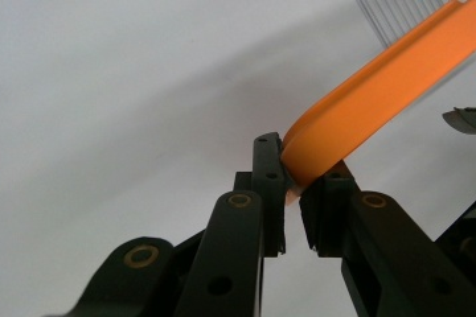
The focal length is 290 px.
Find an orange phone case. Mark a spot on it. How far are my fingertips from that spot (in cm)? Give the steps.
Where the fingertips would meet: pixel (296, 163), depth ≈ 11.2 cm
Orange phone case: pixel (348, 115), depth ≈ 8.3 cm
Ahead = object depth − fingertip depth = 8.3 − 11.2 = -2.9 cm
Right of the fingertips ≈ 1.2 cm
Down from the fingertips ≈ -1.4 cm
Straight-line distance = √(ahead² + right² + down²) = √((-2.9)² + 1.2² + (-1.4)²) = 3.4 cm
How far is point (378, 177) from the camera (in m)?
0.26
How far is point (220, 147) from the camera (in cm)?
21.8
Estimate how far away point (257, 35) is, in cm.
23.3
